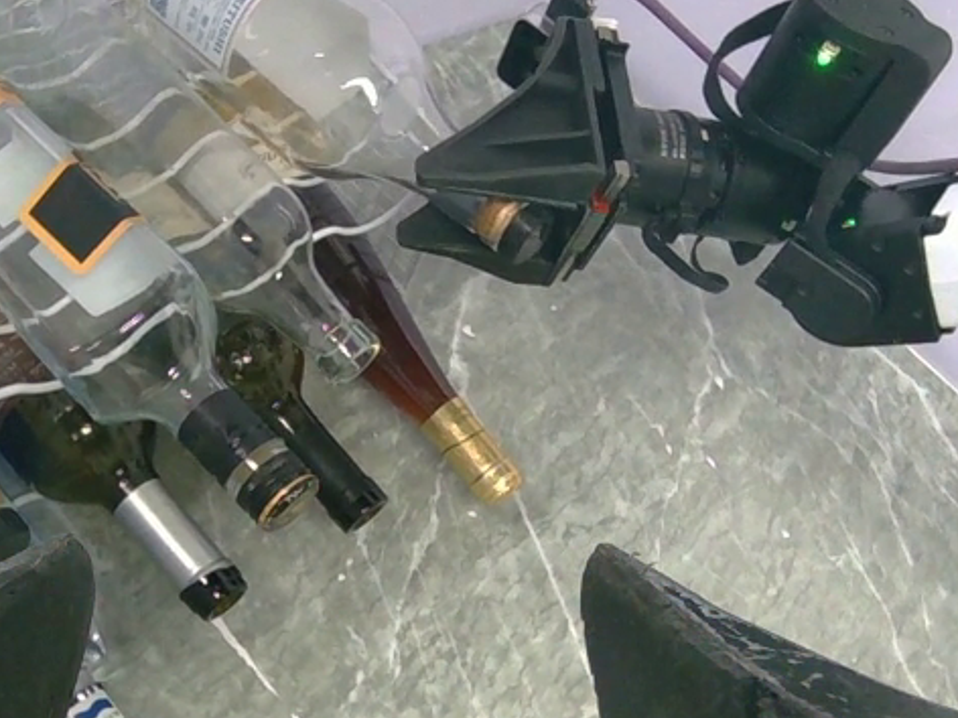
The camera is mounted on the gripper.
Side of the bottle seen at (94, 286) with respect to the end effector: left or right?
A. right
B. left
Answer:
B. left
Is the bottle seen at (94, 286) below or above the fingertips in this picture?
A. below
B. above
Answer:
B. above
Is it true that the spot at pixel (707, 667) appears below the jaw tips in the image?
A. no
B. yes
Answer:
B. yes
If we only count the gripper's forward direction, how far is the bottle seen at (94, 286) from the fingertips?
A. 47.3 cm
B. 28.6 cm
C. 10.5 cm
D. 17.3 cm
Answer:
D. 17.3 cm
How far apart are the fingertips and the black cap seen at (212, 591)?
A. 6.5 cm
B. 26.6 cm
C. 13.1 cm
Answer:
B. 26.6 cm
